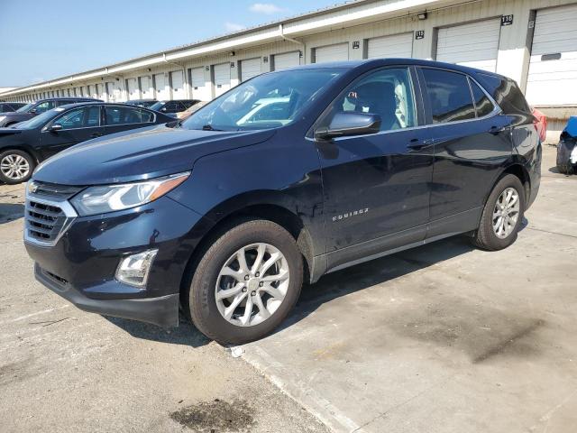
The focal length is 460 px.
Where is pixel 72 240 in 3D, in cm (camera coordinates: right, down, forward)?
(-118, 13, 252)

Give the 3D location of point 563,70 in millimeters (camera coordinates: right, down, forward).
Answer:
(6940, -3681, 11633)

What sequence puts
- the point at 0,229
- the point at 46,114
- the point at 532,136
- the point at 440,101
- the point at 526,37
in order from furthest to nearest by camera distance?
the point at 526,37, the point at 46,114, the point at 0,229, the point at 532,136, the point at 440,101

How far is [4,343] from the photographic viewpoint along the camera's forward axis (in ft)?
10.1

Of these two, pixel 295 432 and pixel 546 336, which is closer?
pixel 295 432

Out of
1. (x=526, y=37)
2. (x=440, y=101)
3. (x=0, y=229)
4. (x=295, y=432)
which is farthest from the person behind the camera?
(x=526, y=37)

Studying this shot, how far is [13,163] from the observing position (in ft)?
30.6

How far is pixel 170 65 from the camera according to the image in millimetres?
30141

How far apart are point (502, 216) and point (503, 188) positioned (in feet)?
1.01

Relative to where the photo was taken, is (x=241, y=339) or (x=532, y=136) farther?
(x=532, y=136)

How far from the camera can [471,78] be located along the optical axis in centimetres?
430

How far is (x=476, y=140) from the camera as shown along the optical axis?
4078mm

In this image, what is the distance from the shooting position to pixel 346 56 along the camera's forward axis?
1727 cm

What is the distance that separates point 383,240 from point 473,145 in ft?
4.38

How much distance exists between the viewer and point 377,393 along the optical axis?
2.47m

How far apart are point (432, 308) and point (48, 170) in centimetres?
283

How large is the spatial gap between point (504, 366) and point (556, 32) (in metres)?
11.7

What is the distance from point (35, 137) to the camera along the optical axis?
9336 mm

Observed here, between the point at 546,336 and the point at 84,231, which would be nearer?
the point at 84,231

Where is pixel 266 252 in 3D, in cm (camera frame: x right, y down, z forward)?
(-14, 23, 293)

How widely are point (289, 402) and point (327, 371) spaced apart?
1.14 feet

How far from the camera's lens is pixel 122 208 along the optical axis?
248 cm

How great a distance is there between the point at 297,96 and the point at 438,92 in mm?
1332
